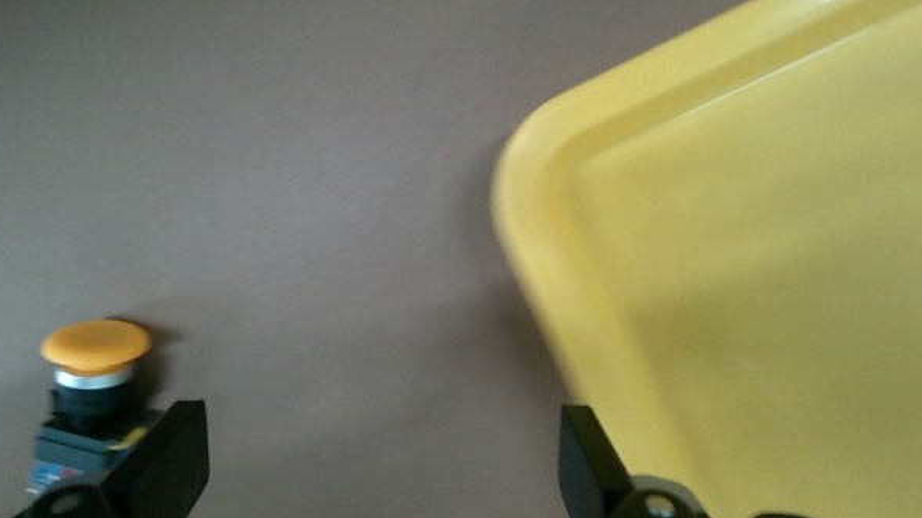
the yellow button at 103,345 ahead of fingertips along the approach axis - 8.3 cm
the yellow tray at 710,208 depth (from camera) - 22.1 cm
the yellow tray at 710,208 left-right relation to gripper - Right
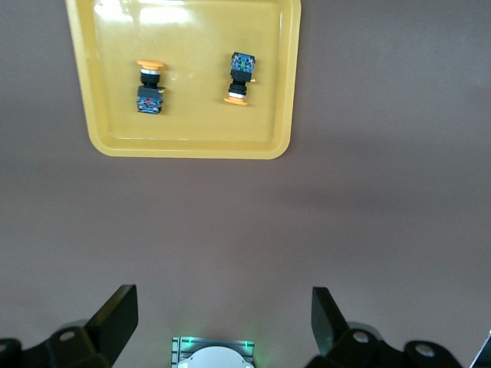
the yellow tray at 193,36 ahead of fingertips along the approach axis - 33.1 cm
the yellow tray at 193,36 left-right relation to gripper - Left
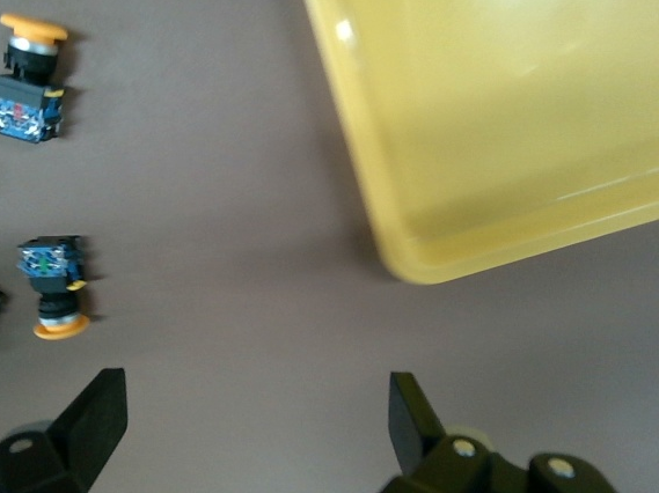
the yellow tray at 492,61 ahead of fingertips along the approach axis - 16.9 cm
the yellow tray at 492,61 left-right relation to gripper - Right
